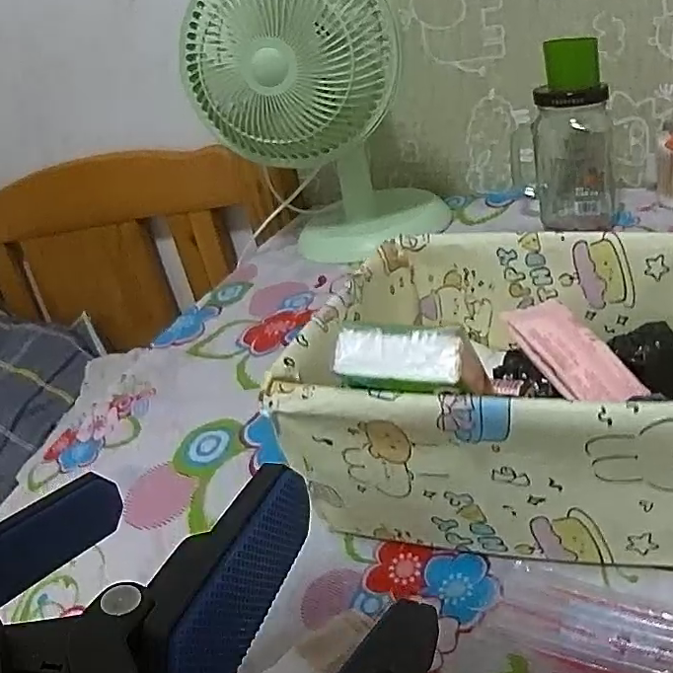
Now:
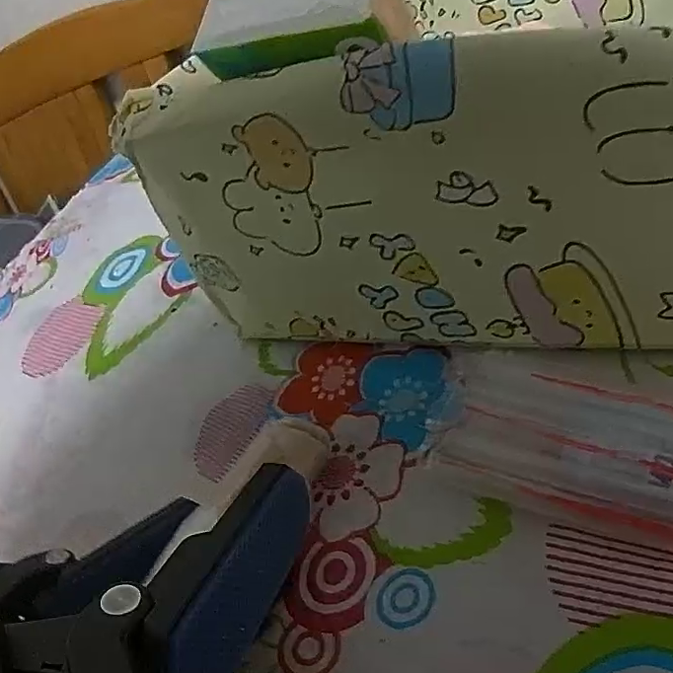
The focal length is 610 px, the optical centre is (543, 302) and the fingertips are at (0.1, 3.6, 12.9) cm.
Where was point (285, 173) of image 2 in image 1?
[391, 451]
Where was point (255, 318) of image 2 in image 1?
[347, 522]
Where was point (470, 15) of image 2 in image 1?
[502, 289]
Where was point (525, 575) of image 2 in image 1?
out of view
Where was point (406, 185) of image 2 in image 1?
[472, 469]
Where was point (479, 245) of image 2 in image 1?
[515, 504]
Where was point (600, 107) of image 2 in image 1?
[595, 445]
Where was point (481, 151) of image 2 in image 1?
[521, 458]
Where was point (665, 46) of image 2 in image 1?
[634, 418]
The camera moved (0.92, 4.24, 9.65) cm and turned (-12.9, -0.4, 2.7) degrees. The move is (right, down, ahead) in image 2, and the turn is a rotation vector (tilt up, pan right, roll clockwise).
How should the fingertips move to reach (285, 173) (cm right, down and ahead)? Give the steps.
Same point in image 1: (391, 451)
Lens distortion: too large to triangulate
Estimated depth ~ 14.6 cm
Right of the camera ~ -6.7 cm
Down from the camera ~ -3.4 cm
Offset = (right, down, depth) - fingertips = (-6.7, -3.4, 14.6) - (0.1, 3.6, 12.9) = (-6.8, -7.0, 1.7) cm
Is that point where the fingertips would close? no
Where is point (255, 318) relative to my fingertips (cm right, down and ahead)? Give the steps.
Same point in image 1: (347, 522)
Lens distortion: large, but it mostly cancels out here
Without the rotation = (347, 522) rotated by (12.9, 0.4, -2.7) degrees = (369, 384)
Disparity in x = 369 - 255 = 114 px
Pixels from centre = 369 - 543 = -174 px
Depth = (focal length * move right - pixels from centre * move ahead) / disparity = (610 * 0.92 - (-174) * 9.65) / 114 = (561.2 - (-1679.1)) / 114 = 2240.3 / 114 = 19.7 cm
Right of the camera ~ -10.2 cm
Down from the camera ~ 0.5 cm
Offset = (right, down, depth) - fingertips = (-10.2, 0.5, 19.7) - (0.1, 3.6, 12.9) = (-10.3, -3.1, 6.8) cm
Is that point where the fingertips would close? no
